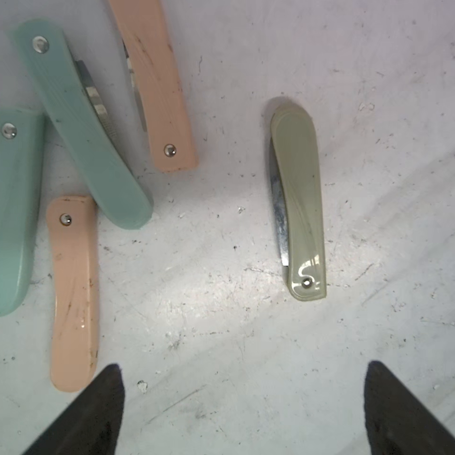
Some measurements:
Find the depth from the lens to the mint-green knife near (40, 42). 13.8 centimetres from the camera.
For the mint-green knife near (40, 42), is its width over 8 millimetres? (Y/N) Y.
